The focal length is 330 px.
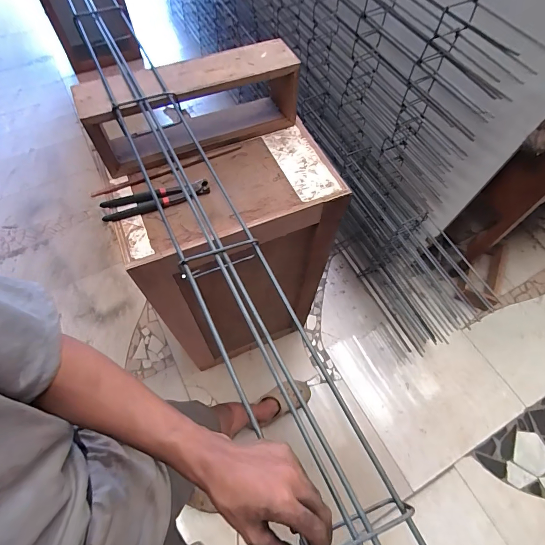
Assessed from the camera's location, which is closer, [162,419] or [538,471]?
[162,419]

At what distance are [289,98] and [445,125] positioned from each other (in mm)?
652

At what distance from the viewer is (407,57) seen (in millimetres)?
1214

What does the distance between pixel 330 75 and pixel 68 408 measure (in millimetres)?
1757

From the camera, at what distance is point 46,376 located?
0.304m

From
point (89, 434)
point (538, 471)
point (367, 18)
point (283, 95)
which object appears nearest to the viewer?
point (89, 434)

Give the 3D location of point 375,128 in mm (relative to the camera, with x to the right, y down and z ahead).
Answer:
(472, -660, 1513)

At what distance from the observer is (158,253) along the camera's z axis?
0.642 meters

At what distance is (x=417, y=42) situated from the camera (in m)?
1.155

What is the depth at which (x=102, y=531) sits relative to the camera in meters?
0.351

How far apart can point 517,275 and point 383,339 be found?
0.794m

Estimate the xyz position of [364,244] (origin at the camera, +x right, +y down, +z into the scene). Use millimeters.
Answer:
(478, -147, 1719)

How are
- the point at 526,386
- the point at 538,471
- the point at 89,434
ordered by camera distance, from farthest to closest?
the point at 526,386, the point at 538,471, the point at 89,434

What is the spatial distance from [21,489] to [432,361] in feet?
4.880

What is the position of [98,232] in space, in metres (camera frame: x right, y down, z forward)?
(-0.953, -0.219, 1.813)

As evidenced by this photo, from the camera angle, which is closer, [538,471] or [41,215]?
[538,471]

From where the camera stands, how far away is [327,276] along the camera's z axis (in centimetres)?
166.6

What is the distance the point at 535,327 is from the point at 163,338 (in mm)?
1738

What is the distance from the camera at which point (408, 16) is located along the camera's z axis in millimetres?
1123

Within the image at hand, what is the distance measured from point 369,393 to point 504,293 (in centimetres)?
87.7

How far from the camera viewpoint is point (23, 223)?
6.139 feet

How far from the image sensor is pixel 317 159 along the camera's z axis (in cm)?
78.0

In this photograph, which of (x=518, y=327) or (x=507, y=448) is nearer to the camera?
(x=507, y=448)
